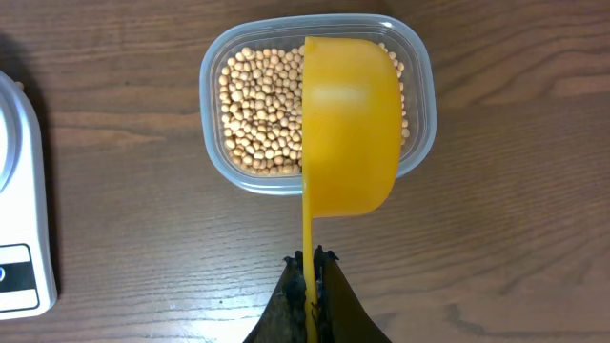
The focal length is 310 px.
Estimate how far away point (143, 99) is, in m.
0.274
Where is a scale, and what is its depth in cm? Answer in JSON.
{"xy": [29, 292], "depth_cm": 24.8}
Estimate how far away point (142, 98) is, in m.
0.274
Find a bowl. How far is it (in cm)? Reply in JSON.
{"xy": [280, 32], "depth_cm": 21.4}
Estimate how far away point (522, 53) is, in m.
0.298
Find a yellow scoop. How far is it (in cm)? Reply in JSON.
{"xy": [353, 117], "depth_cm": 8.0}
